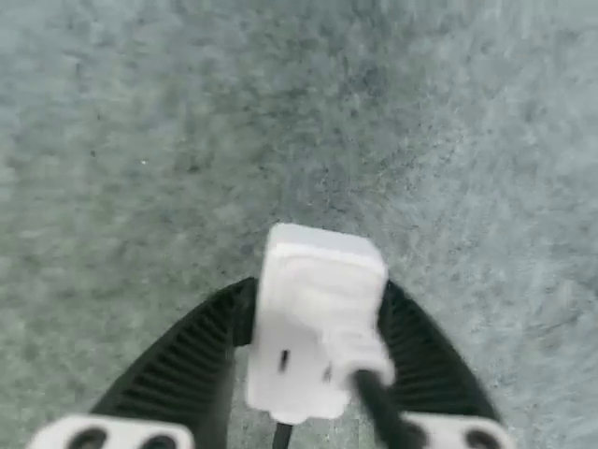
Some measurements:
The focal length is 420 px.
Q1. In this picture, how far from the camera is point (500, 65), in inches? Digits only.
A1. 6.2

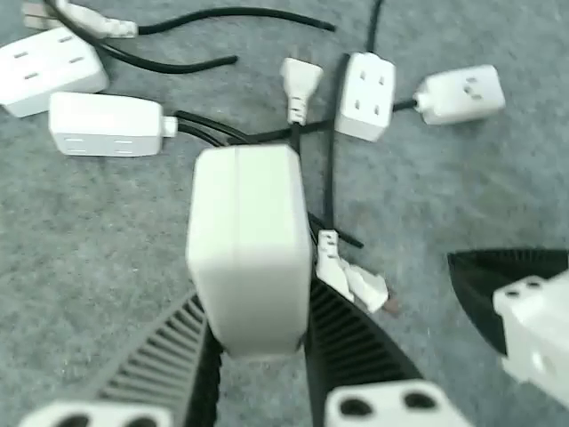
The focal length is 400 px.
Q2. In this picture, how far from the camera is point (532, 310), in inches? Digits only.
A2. 6.2

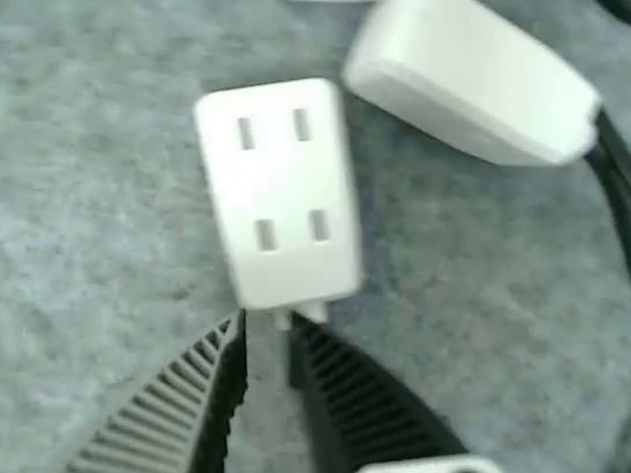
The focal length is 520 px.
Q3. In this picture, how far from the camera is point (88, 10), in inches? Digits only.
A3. 4.7

